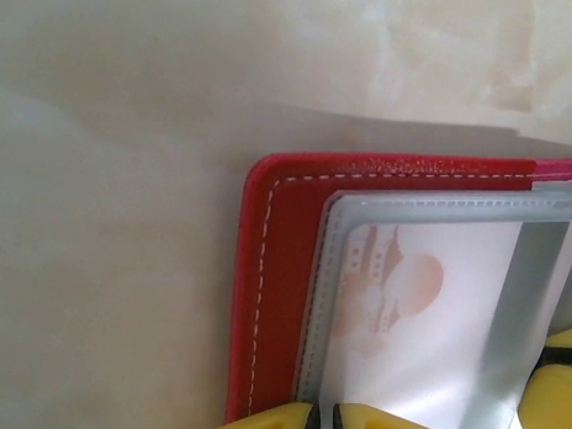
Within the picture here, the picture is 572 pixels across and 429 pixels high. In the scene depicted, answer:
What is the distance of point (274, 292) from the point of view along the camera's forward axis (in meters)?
0.079

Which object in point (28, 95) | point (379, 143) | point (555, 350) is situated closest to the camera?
point (28, 95)

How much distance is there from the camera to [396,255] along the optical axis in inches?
3.30

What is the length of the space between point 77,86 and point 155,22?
0.013 m

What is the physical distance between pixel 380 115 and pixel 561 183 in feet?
0.150

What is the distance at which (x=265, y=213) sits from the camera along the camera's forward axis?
75mm

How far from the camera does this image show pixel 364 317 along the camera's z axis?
0.086 m

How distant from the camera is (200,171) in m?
0.074

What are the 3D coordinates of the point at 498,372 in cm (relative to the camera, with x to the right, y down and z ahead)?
(4.9, 3.6, 10.5)

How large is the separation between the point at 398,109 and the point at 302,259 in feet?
0.099

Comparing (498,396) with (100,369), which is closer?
(100,369)

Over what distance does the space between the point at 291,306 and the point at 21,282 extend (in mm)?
40

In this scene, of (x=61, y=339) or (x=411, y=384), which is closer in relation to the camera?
(x=61, y=339)

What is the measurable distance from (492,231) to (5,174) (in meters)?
0.080

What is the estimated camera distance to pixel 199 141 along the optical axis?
0.072 meters

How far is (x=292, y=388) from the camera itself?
0.087m

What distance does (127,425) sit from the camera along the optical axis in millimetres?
84

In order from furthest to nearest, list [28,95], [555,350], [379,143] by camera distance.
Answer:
[555,350] > [379,143] > [28,95]

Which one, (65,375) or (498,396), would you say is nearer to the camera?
(65,375)

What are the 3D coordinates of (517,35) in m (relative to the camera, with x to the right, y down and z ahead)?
(0.042, -0.032, 0.086)

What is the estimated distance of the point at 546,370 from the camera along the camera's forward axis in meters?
0.102

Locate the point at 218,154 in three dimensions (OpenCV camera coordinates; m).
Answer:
(-0.010, -0.009, 0.074)
